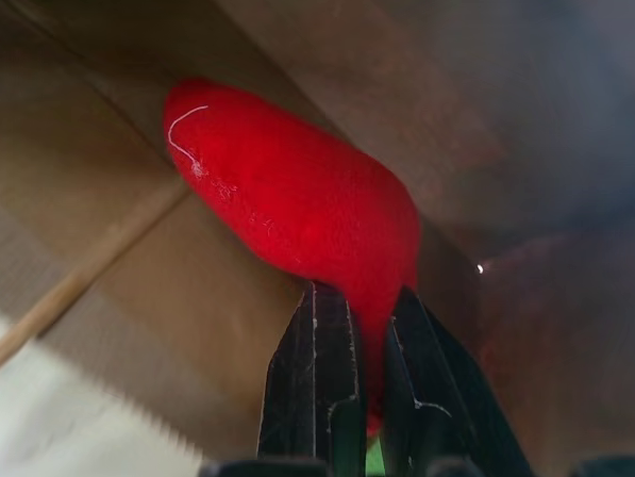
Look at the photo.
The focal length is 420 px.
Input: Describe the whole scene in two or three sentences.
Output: A dark two-fingered gripper is holding a soft red object with a rounded, elongated shape and a stray pale thread on it. Behind it are blurry brown surfaces that look like cardboard or paper, with a thin wooden-looking stick at the left. A pale area with a jagged edge shows in the lower left corner.
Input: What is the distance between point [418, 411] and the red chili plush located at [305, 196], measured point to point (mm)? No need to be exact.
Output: 48 mm
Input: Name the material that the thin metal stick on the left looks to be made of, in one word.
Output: Wood
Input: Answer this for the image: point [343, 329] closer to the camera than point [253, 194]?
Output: yes
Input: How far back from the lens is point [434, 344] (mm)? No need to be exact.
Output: 71 mm
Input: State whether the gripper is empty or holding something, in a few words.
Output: Holding a soft red object
